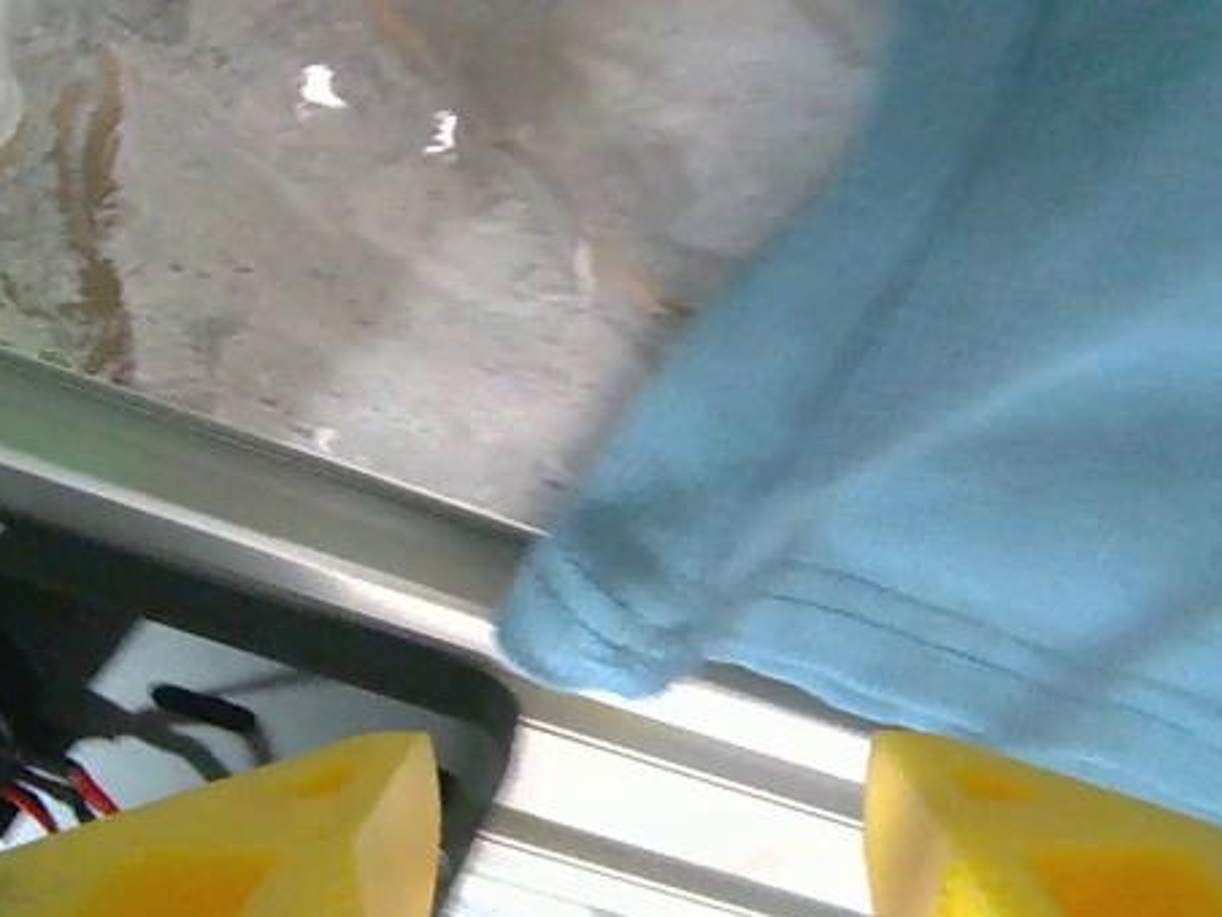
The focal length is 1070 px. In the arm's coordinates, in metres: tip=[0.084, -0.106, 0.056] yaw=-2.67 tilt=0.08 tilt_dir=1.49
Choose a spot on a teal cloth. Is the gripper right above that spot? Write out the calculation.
Teal cloth: pixel (1069, 455)
Spot straight below the gripper: (665, 487)
Error right in the image: about 0.048 m
Error up in the image: about 0.007 m
Image right, in the arm's axes = (cos(yaw), sin(yaw)) = (cos(-2.67), sin(-2.67)) = (-0.891, -0.454)
Image up, in the arm's axes = (-sin(yaw), cos(yaw)) = (0.454, -0.891)
Move = error right * image right + error up * image up = 0.048 * (-0.891, -0.454) + 0.007 * (0.454, -0.891) = (-0.040, -0.028) m
Goal = tip + move = (0.084, -0.106) + (-0.040, -0.028) = (0.044, -0.134) m
Length of the move = sqrt((-0.040)^2 + (-0.028)^2) = 0.049 m
Lined up (within 0.02 m)? 0.049 >= 0.02, so no
